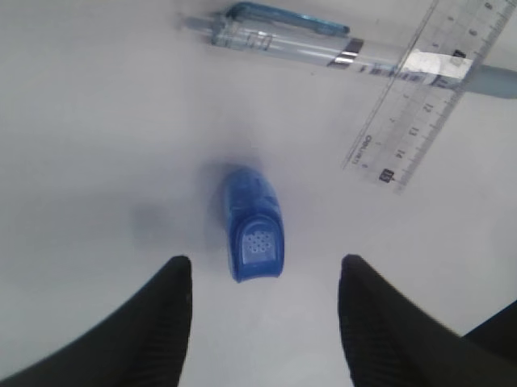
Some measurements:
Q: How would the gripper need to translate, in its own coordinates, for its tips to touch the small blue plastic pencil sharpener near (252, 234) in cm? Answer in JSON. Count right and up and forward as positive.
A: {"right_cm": -0.5, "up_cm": 1.0, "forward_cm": 1.4}
